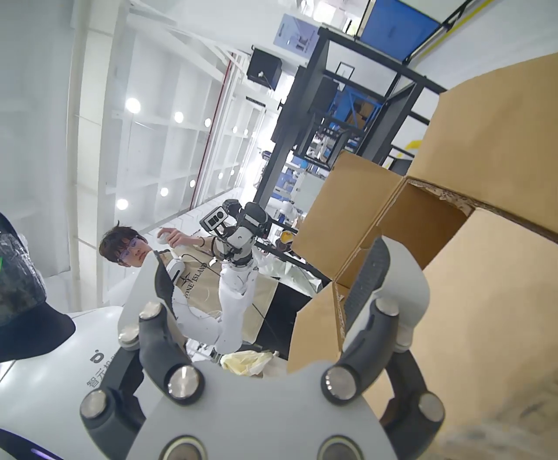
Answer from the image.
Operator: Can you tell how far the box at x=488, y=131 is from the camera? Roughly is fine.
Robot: 17 cm
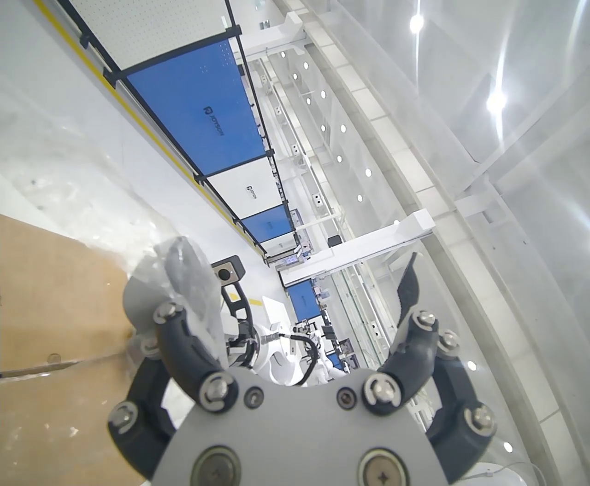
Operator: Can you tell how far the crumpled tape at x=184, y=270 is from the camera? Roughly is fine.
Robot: 9 cm
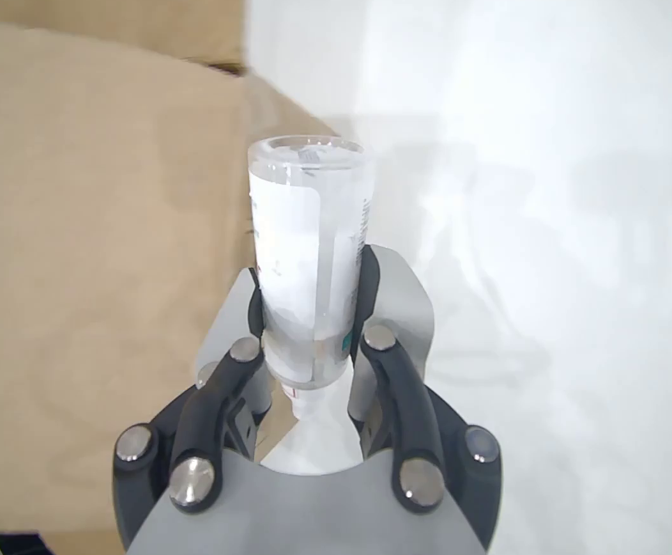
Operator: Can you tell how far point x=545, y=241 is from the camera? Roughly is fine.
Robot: 23 cm
